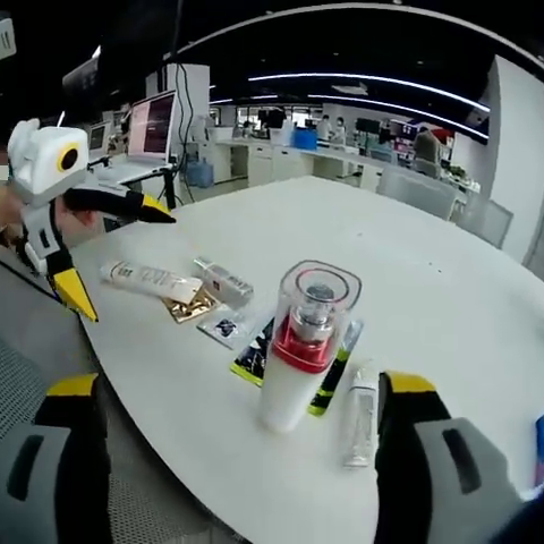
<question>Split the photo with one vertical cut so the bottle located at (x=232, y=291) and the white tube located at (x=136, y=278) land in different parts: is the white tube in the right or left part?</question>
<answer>left</answer>
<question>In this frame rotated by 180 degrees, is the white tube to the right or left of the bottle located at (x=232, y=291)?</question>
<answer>right</answer>
